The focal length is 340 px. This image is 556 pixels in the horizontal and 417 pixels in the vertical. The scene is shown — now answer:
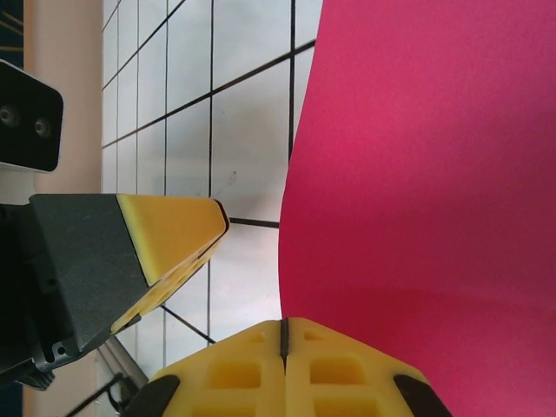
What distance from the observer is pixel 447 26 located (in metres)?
0.127

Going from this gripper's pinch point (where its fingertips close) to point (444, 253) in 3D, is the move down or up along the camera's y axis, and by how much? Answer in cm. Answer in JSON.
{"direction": "up", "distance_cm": 1.9}

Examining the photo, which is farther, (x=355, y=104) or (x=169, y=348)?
(x=169, y=348)

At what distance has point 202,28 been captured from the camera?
28.7cm

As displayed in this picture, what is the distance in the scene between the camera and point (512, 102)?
0.111 meters

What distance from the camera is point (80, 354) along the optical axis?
4.87 inches

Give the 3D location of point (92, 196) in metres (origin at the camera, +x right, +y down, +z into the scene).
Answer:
(-0.067, -0.006, 0.123)

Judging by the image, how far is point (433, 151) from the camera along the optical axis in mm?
134

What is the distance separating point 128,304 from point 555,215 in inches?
5.61

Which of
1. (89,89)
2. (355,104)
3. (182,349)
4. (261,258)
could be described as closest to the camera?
(355,104)

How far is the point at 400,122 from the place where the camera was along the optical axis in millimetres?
144

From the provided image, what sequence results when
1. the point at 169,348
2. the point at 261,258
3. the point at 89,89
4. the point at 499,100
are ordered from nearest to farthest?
1. the point at 499,100
2. the point at 261,258
3. the point at 169,348
4. the point at 89,89

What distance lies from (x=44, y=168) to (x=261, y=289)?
138mm

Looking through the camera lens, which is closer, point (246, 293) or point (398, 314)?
point (398, 314)

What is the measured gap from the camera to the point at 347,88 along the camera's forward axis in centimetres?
16.5

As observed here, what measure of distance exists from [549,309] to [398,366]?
0.240 feet

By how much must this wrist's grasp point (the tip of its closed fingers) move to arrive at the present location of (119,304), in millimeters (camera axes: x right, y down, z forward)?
(-58, -2, 28)

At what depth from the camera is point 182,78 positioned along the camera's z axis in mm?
320

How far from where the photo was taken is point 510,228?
0.371 feet

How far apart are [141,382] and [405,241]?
15.89 inches

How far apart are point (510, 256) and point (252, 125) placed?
0.167 metres

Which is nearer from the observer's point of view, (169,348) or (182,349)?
(182,349)

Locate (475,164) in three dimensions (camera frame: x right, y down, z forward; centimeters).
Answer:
(7.1, -1.7, 12.1)

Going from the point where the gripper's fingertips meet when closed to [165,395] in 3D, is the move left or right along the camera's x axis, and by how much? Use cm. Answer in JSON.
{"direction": "left", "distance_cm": 2.1}

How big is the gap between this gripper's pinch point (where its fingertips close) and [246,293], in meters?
0.147

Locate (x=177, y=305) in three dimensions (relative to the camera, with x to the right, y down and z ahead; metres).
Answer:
(-0.098, 0.091, 0.334)

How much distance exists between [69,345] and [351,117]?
151 mm
